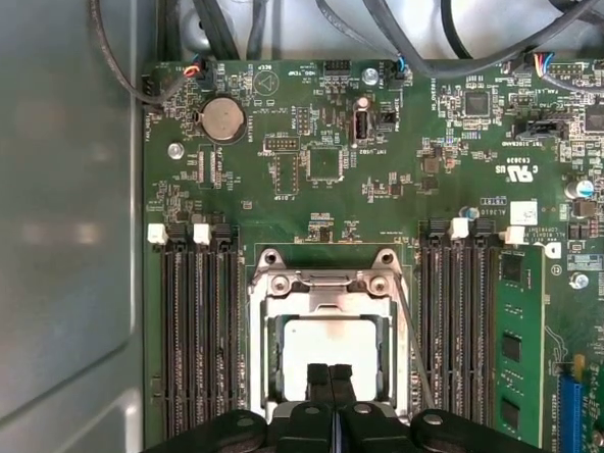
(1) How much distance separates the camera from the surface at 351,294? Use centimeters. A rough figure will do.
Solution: 19 cm
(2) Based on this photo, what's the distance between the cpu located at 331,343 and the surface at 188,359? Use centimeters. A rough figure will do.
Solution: 7 cm
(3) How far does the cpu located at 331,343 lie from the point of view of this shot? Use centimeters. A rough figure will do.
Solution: 19 cm
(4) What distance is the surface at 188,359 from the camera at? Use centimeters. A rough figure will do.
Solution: 20 cm
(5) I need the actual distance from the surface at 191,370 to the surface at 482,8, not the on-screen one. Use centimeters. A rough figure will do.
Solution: 23 cm
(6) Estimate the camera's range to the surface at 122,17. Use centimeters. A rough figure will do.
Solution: 18 cm
